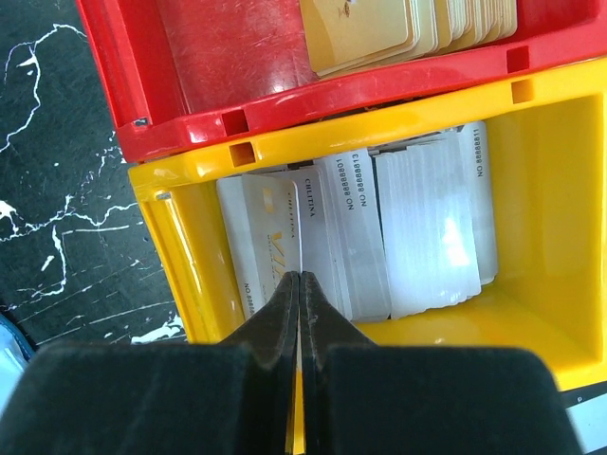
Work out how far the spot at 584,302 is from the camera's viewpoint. 5.6 inches
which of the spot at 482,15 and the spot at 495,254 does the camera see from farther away the spot at 495,254
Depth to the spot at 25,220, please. 7.7 inches
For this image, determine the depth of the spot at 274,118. 4.5 inches
